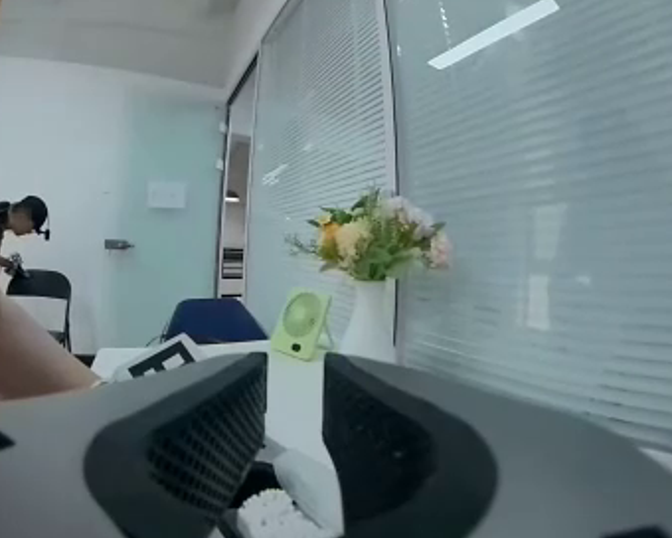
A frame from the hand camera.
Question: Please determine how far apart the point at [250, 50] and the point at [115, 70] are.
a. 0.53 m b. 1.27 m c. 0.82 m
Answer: b. 1.27 m

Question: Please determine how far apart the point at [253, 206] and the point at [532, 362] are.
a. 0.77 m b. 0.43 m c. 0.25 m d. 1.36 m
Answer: d. 1.36 m

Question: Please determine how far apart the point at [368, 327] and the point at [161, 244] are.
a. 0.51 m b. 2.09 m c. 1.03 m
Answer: b. 2.09 m

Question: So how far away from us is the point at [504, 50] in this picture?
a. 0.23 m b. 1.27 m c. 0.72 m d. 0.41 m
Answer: d. 0.41 m

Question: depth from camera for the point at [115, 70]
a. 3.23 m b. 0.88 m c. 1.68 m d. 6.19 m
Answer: c. 1.68 m

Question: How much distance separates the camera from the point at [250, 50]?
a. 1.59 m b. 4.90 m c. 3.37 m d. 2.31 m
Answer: a. 1.59 m

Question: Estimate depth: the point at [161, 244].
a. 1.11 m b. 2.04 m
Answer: b. 2.04 m

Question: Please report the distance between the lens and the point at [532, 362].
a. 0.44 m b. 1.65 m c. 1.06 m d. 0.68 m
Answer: a. 0.44 m

